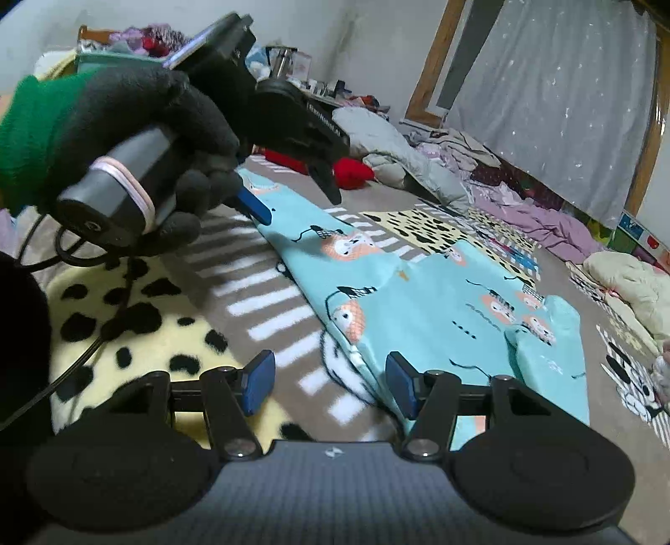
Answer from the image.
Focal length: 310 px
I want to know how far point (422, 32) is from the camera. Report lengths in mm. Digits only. 1504
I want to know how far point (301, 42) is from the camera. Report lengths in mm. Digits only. 1620
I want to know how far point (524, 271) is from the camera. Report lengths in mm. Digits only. 563
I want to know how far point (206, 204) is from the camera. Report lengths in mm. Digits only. 144
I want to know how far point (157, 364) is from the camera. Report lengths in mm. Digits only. 141
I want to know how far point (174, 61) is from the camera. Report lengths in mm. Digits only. 120
